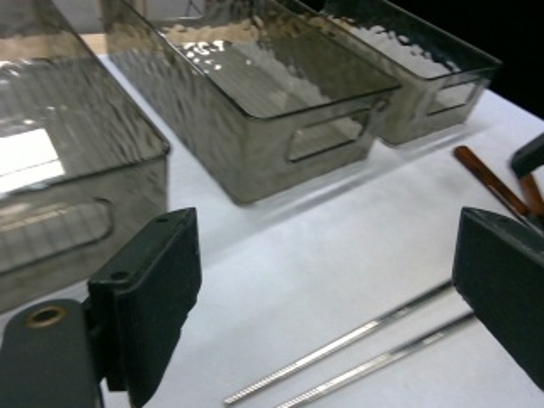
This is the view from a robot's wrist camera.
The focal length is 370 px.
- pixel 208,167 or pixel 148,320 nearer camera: pixel 148,320
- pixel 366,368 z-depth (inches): 7.9
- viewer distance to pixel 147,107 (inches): 13.5
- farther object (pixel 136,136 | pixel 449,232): pixel 449,232
